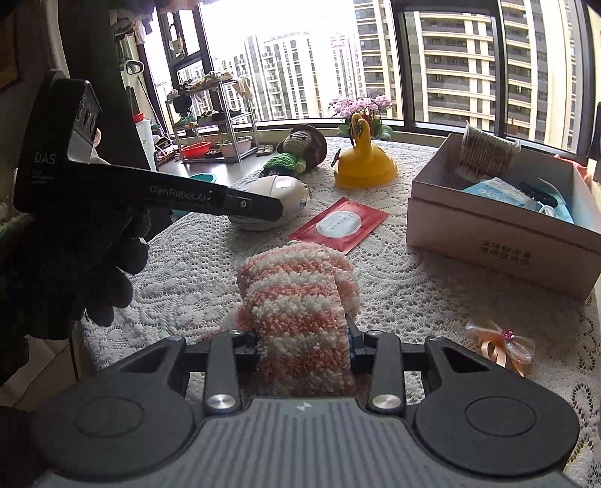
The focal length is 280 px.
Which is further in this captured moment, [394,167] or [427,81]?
[427,81]

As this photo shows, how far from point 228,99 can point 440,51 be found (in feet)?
6.062

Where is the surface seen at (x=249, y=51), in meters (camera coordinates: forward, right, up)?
(2.084, -0.496, 1.875)

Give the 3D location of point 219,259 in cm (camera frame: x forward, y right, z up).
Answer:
(30.4, -9.3, -0.7)

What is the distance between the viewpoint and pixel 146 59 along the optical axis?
2.614 metres

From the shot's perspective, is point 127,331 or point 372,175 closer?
point 127,331

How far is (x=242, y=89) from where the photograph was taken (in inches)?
85.64

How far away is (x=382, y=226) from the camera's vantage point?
297 mm

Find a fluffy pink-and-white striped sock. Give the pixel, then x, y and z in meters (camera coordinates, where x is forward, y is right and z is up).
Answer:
(301,312), at (0.108, -0.001, -0.023)

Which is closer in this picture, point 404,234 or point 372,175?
point 404,234

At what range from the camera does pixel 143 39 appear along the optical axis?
2.292 metres

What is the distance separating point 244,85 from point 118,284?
2539 millimetres

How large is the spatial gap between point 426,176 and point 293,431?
0.273 meters

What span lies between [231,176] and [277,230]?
200.1 centimetres

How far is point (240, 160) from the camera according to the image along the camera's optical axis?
7.904 ft

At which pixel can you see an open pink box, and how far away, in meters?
(500, 240), 0.193 meters

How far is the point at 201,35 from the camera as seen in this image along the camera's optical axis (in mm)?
2123

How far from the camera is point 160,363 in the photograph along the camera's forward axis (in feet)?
0.278

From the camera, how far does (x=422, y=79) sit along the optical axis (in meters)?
1.534
